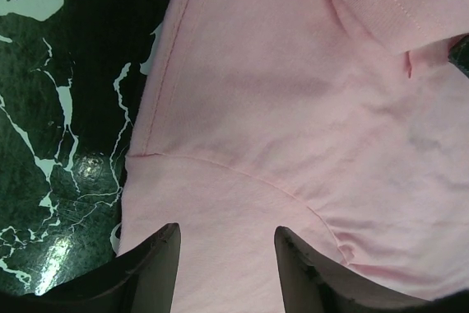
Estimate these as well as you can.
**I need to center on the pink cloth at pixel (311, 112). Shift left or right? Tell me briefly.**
Right, I think.

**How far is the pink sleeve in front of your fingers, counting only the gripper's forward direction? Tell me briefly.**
Roughly 71 mm.

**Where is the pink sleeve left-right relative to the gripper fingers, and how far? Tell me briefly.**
Just about 92 mm right.

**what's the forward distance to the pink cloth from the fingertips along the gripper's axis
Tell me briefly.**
The pink cloth: 71 mm.

